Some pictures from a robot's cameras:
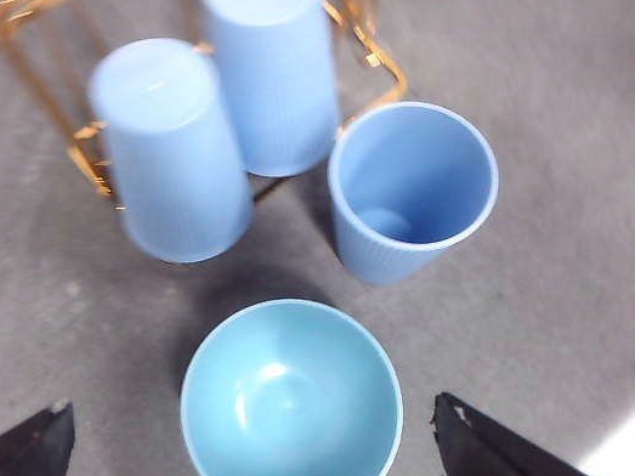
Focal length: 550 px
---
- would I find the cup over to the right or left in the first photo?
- left
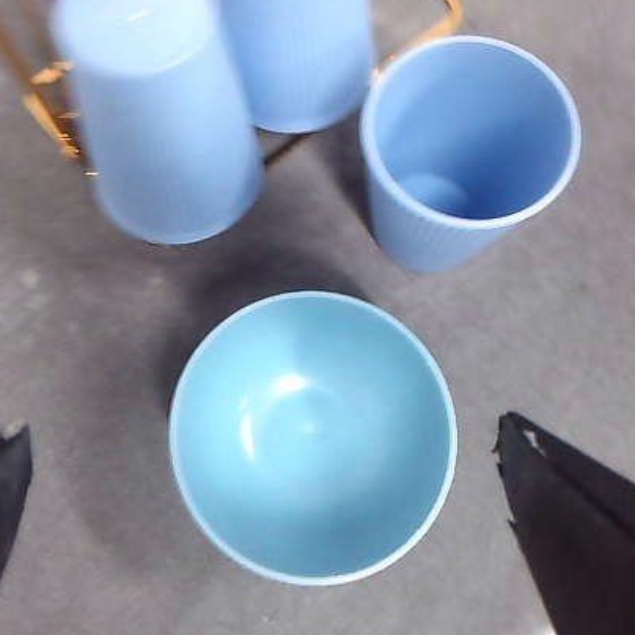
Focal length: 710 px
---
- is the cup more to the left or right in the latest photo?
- left
